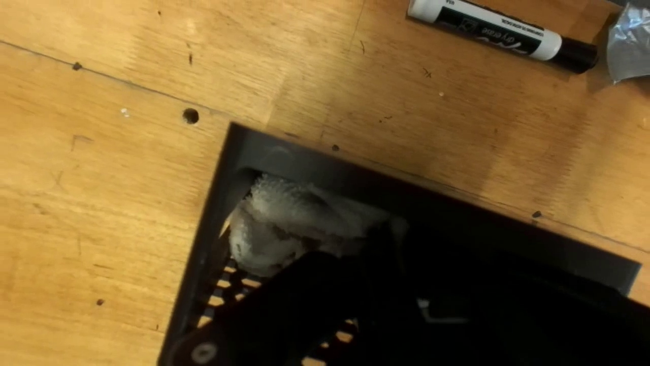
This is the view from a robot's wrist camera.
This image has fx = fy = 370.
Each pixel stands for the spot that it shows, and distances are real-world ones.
The distance from the spot at (x=497, y=97) to the spot at (x=134, y=22) is 0.23 meters.
The estimated depth of the spot at (x=586, y=149) from the camera is 0.25 meters.
The z-distance from the camera to the spot at (x=134, y=22) is 0.22 meters.
The camera sees the spot at (x=104, y=321) at a depth of 0.24 meters.
From the lens, the spot at (x=497, y=97) is about 0.24 meters away.
Depth-wise, of the spot at (x=19, y=158) and the spot at (x=574, y=231), the nearer is the spot at (x=19, y=158).
